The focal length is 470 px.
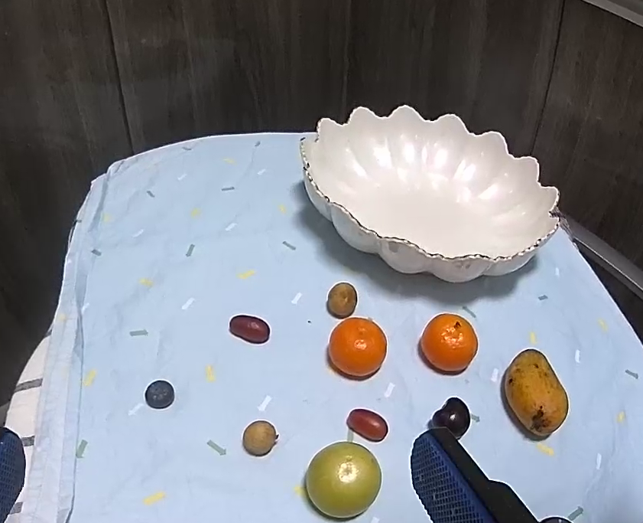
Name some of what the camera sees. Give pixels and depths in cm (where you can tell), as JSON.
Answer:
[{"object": "blueberry", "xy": [159, 393], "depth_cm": 31.7}, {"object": "dark cherry", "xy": [453, 416]}, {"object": "empty white scalloped bowl", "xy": [430, 194], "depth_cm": 55.4}, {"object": "green round fruit", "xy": [343, 480], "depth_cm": 25.8}, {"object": "yellow mango", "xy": [535, 393], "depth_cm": 32.2}]

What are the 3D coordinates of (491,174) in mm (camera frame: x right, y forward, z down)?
(215, 553, -107)

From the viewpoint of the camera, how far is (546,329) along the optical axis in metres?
0.412

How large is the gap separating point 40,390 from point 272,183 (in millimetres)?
348

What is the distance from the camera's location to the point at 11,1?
1.285 feet

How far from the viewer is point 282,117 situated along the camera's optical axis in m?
0.806

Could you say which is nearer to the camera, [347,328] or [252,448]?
[252,448]

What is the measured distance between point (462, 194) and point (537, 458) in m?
0.332

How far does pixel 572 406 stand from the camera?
13.74 inches

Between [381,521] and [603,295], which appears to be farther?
[603,295]

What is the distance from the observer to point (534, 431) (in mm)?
317

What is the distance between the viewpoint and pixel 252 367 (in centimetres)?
35.8

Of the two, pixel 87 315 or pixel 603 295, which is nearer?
pixel 87 315

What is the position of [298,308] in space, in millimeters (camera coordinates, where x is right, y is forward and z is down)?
(-20, 409, 41)

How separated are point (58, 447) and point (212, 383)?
0.418 ft

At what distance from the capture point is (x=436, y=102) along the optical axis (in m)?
0.741

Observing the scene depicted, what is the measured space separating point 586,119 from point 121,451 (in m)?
0.665

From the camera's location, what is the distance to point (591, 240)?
0.627m
